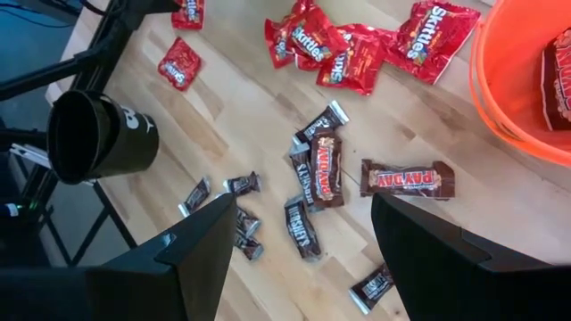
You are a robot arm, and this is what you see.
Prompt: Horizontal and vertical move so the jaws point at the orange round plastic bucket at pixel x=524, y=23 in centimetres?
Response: right 18.5 centimetres and up 7.7 centimetres

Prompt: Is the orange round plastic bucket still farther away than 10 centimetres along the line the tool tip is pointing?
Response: yes

